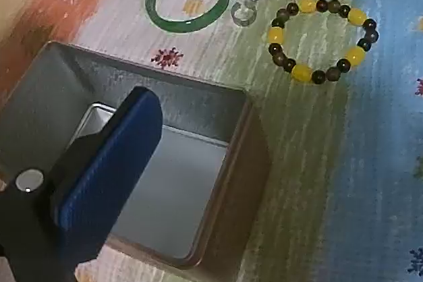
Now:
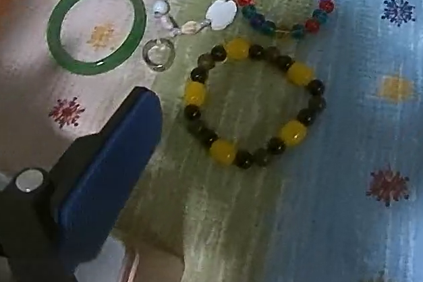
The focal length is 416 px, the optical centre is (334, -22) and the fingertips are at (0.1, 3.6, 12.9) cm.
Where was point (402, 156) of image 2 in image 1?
out of view
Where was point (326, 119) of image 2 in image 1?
[379, 46]
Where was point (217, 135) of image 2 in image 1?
[296, 62]
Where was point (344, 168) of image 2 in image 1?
[396, 78]
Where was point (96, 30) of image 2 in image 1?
[188, 1]
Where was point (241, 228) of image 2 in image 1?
[318, 127]
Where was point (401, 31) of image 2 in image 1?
out of view
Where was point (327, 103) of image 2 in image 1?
[379, 35]
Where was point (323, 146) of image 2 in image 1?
[379, 64]
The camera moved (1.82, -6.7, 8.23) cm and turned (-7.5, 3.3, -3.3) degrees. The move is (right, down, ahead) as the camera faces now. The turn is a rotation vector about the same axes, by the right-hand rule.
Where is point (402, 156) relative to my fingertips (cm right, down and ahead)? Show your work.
Match in image 1: out of view, so can't triangulate
Depth ≈ 20.9 cm
Right of the camera ≈ 3.7 cm
Down from the camera ≈ 9.7 cm
From the fingertips = (right, down, depth) - fingertips = (3.7, 9.7, 20.9) - (0.1, 3.6, 12.9) = (3.6, 6.1, 8.0) cm
Between the fingers? no
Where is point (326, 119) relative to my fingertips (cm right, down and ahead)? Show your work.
Match in image 1: (379, 46)
Lens distortion: small
Without the rotation = (379, 46) rotated by (7.5, -3.3, 3.3) degrees = (352, -7)
Disparity in y = -7 - 119 = -126 px
Pixels from centre = -7 - (-22) = 15 px
Depth = (focal length × move down - pixels from centre × move ahead) / disparity = (416 × (-6.7) - 15 × 8.23) / (-126) = (-2787.2 - 123.45) / (-126) = -2910.65 / (-126) = 23.1 cm
Right of the camera ≈ -0.4 cm
Down from the camera ≈ 8.2 cm
From the fingertips = (right, down, depth) - fingertips = (-0.4, 8.2, 23.1) - (0.1, 3.6, 12.9) = (-0.5, 4.6, 10.2) cm
Between the fingers? no
